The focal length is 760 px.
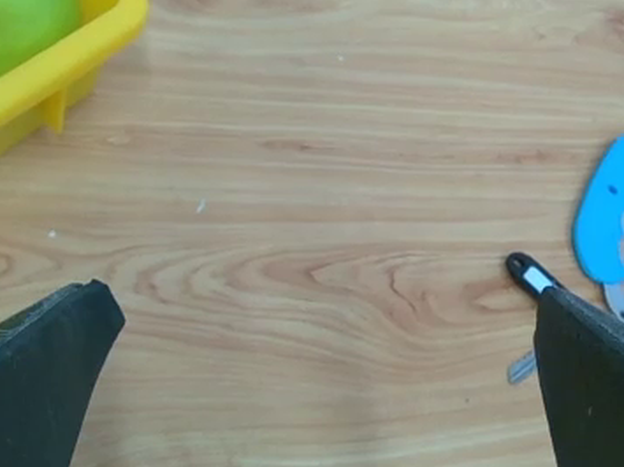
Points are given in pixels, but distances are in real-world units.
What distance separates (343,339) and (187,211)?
0.089m

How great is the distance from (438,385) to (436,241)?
0.074 metres

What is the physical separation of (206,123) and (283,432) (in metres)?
0.148

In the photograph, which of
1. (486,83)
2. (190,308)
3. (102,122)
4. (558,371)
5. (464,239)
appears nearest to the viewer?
(558,371)

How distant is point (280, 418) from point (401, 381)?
0.059 meters

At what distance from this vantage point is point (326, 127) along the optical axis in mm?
384

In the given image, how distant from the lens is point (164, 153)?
34.6cm

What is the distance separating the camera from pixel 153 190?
33.6 centimetres

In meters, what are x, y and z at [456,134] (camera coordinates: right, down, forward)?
(0.079, -0.054, 0.413)

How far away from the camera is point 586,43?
48.9 centimetres

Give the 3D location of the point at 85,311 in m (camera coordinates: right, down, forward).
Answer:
(-0.042, 0.014, 0.142)

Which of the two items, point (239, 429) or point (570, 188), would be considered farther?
point (570, 188)

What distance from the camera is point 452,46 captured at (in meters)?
0.444

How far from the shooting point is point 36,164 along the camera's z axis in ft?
1.059

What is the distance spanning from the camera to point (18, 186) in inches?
12.44

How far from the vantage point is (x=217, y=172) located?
1.153ft

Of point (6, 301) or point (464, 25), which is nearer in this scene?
point (6, 301)

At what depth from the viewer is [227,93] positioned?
0.373 meters

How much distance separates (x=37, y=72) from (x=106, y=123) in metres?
0.073

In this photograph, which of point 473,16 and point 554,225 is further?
point 473,16

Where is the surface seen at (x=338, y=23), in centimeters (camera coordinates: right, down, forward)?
(1.5, -11.7, 42.1)

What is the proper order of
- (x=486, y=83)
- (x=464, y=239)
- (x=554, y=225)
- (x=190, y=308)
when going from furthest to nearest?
(x=486, y=83) → (x=554, y=225) → (x=464, y=239) → (x=190, y=308)

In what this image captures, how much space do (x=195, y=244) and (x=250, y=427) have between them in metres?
0.081
